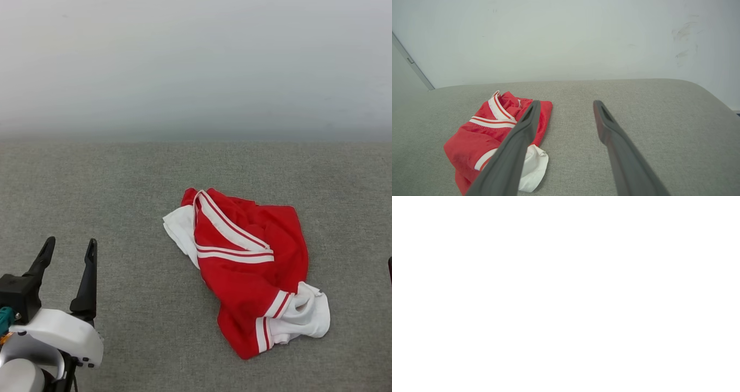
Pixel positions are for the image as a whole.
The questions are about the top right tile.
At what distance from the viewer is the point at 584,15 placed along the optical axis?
0.501 meters

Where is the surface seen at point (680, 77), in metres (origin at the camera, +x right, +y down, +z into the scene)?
(0.514, -0.086, 0.572)

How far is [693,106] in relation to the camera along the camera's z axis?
304 mm

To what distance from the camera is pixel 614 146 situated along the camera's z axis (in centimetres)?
7.1

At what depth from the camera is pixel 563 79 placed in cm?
66.4

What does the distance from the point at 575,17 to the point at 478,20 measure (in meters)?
0.425

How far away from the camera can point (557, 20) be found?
524 mm

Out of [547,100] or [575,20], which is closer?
[547,100]

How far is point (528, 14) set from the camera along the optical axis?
526mm

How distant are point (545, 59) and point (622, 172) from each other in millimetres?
608

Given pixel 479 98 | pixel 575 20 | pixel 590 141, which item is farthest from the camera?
pixel 575 20

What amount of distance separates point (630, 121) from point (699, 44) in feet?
1.658

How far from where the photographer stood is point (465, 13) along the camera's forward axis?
556 millimetres

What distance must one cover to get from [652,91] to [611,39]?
0.278 metres

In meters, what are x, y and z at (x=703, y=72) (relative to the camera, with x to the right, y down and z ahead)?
(0.602, -0.102, 0.546)

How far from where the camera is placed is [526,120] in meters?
0.085

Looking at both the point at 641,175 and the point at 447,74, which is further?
the point at 447,74

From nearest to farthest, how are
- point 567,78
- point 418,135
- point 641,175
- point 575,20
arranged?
point 641,175
point 418,135
point 575,20
point 567,78

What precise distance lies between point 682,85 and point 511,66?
27.35 inches

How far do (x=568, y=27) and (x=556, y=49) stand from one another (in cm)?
10.5

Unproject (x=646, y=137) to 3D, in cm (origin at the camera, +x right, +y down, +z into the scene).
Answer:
(15.5, 7.8, 24.9)

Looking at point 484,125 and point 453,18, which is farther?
point 453,18

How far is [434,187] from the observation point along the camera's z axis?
217 millimetres
